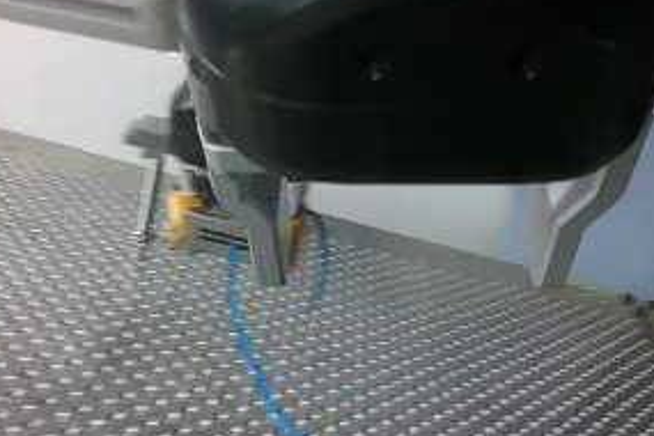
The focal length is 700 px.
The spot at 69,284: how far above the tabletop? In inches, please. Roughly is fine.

approx. 0 inches

